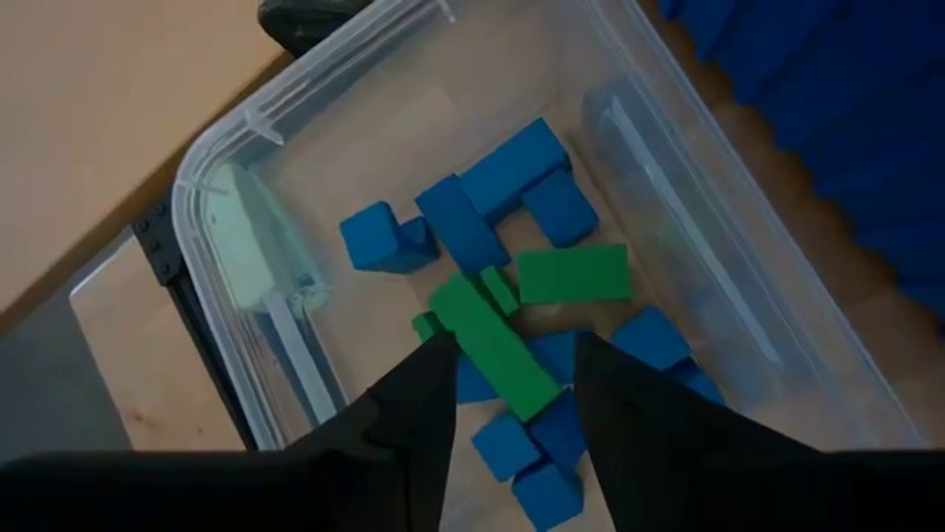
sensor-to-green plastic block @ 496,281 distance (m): 0.276
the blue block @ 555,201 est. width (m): 0.029
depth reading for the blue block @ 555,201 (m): 0.268
